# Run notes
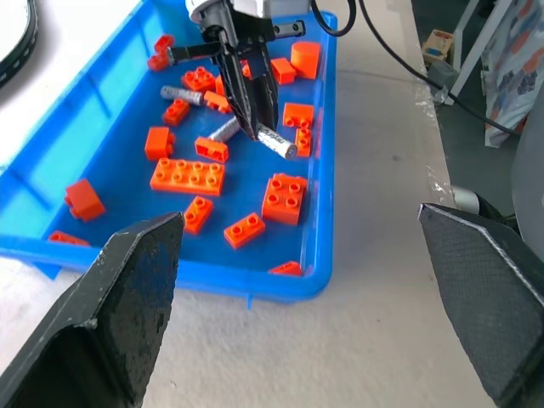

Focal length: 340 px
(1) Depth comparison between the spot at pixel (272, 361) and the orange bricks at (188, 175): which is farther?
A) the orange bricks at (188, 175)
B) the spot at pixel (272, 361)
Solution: A)
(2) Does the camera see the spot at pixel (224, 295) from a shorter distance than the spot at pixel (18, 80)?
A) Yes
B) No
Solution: A)
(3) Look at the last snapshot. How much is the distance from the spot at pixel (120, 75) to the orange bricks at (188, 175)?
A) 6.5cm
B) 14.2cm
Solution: B)
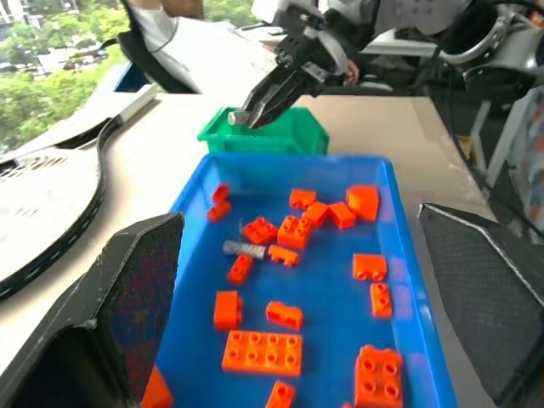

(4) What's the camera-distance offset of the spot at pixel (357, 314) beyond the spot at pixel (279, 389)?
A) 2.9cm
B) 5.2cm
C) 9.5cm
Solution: B)
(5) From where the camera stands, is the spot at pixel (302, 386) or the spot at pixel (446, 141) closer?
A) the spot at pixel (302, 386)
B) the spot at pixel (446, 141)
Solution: A)
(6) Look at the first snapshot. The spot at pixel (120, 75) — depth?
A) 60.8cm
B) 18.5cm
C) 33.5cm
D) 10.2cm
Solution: C)
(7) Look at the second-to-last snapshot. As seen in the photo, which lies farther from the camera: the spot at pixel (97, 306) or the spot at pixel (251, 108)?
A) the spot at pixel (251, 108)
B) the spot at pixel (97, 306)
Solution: A)
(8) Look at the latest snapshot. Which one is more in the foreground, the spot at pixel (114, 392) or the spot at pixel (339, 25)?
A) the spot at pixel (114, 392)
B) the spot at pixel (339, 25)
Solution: A)
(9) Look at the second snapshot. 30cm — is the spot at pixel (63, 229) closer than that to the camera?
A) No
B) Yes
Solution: A)
